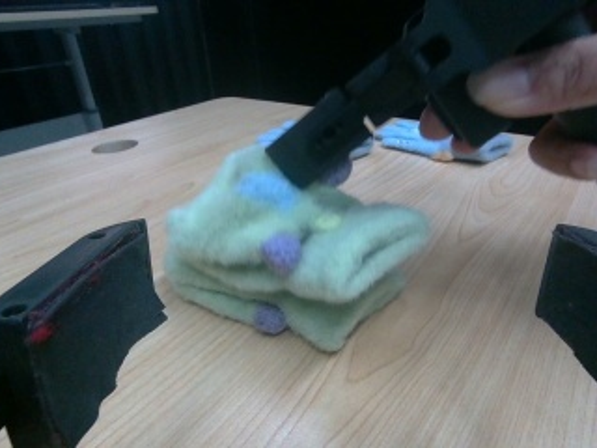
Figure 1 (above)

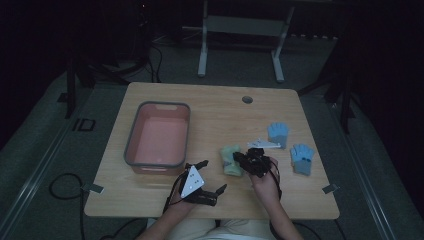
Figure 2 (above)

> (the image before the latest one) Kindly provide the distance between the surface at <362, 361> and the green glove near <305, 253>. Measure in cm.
~5.4 cm
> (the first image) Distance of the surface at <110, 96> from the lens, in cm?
~185.3 cm
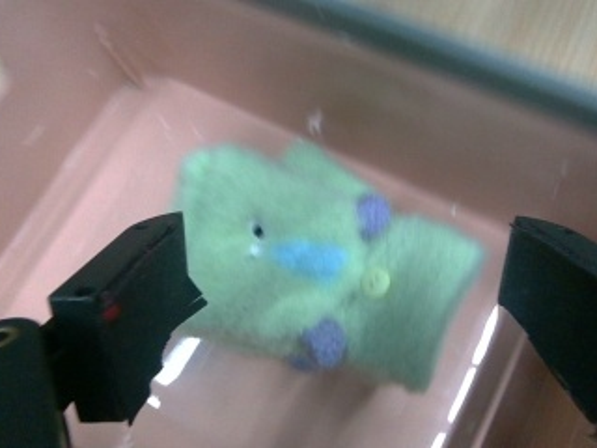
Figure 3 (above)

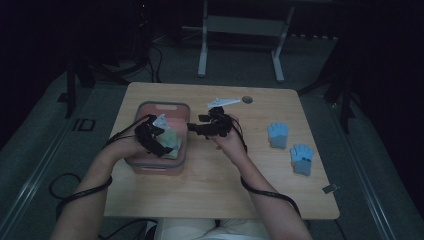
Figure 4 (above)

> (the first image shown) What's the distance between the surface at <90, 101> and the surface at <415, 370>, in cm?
~176.9 cm
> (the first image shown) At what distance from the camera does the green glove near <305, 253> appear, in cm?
~16.2 cm
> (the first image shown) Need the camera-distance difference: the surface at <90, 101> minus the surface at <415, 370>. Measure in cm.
~144.2 cm
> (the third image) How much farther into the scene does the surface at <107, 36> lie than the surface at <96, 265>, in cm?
~11.8 cm
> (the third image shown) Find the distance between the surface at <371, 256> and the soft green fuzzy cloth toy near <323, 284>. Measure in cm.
~2.0 cm
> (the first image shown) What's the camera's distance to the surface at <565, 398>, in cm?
~15.1 cm
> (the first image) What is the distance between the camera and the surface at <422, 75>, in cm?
~12.9 cm
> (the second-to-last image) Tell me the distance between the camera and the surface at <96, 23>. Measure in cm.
~18.6 cm
